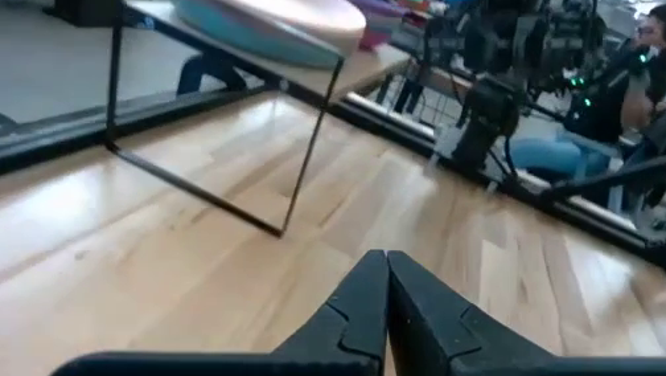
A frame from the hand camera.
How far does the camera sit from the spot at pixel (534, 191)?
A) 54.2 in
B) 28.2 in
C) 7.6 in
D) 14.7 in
B
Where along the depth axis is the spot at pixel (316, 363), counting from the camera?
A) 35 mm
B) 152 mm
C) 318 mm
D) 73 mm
A
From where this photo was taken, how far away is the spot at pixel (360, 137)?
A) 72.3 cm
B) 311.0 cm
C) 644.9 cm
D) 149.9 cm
A
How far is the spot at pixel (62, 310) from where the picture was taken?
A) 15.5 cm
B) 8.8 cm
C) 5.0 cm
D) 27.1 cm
D
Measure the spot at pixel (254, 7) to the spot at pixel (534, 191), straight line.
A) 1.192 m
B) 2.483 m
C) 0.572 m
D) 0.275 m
C
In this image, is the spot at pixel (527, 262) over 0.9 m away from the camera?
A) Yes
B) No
B
